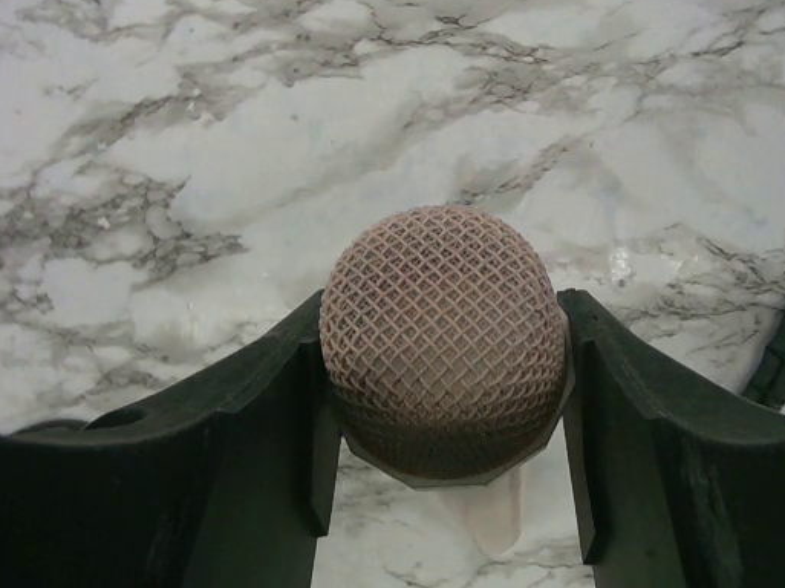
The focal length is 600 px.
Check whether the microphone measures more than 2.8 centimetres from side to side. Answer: yes
